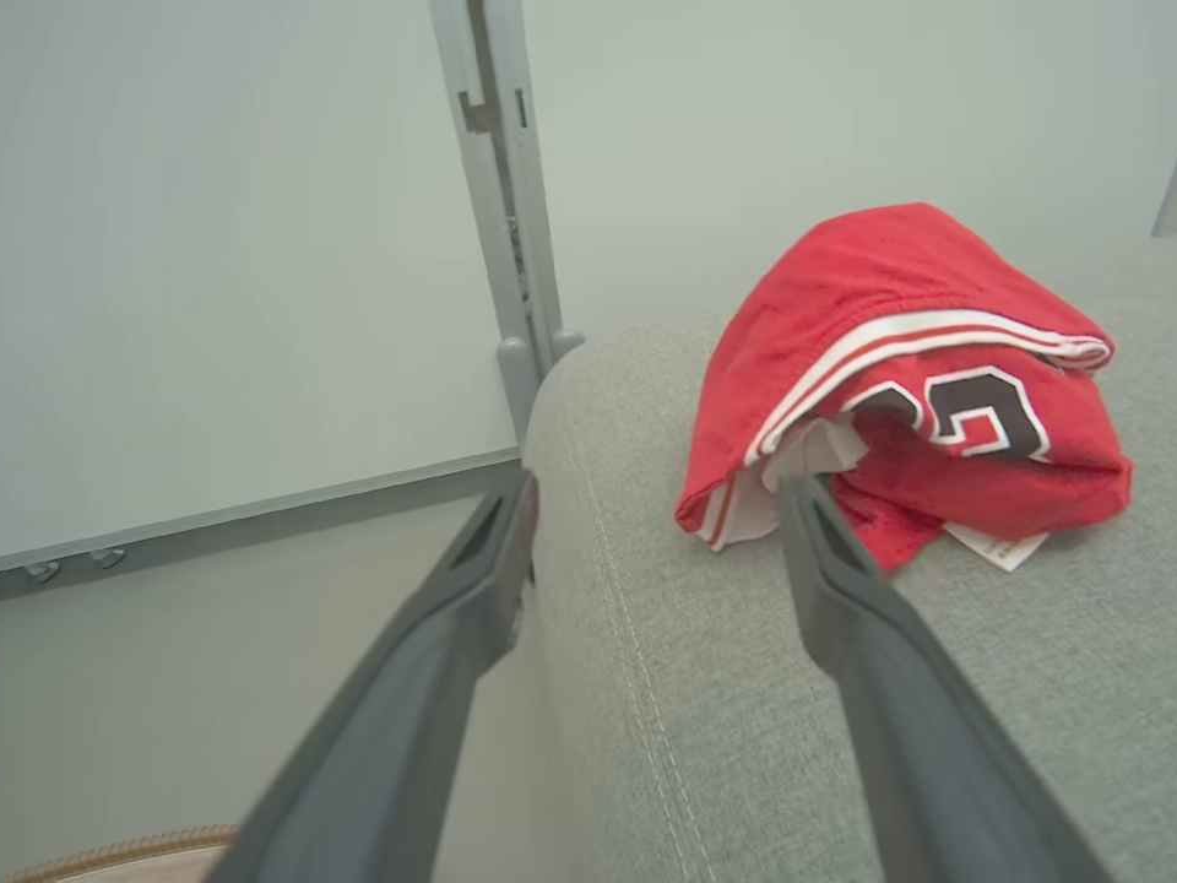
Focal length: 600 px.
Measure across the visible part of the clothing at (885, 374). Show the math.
Actual span: about 14.0 cm
Edges: (860, 212), (913, 554)
Span in pixels = sqrt((913 - 860)^2 + (554 - 212)^2) = 346 px
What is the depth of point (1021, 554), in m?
0.234
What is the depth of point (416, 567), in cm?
75.7
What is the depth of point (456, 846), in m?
0.492
